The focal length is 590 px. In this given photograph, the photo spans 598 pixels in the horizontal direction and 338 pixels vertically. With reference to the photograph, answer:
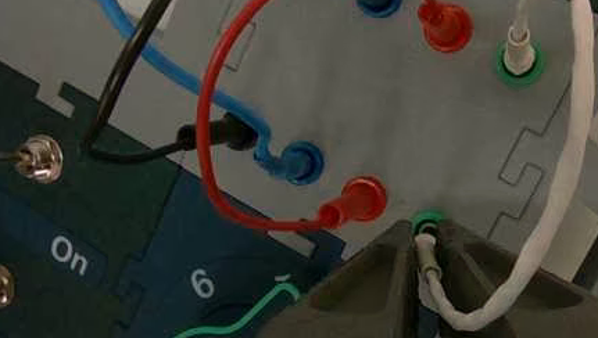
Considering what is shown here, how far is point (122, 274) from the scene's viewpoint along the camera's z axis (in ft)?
0.720

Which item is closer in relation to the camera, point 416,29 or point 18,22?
point 416,29

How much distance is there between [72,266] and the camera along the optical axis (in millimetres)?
227

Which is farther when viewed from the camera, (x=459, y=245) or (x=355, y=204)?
(x=355, y=204)

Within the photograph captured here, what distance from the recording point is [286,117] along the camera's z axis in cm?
18.9

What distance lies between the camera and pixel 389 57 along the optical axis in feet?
0.571

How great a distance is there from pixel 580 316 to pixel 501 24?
0.103m

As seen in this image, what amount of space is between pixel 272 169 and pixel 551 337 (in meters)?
0.103

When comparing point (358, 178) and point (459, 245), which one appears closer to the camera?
point (459, 245)

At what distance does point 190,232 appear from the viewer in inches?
8.15

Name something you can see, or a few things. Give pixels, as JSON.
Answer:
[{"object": "white wire", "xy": [572, 141]}]

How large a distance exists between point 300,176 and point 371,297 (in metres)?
0.093

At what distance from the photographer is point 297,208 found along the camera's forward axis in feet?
0.628

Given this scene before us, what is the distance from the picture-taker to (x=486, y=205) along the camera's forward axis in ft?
0.552

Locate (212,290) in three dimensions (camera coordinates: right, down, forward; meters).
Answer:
(-0.027, 0.041, 0.206)

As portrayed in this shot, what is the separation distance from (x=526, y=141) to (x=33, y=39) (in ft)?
0.568

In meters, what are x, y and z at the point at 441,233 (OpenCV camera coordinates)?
(0.031, 0.014, 0.125)

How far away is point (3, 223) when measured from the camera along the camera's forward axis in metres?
0.237
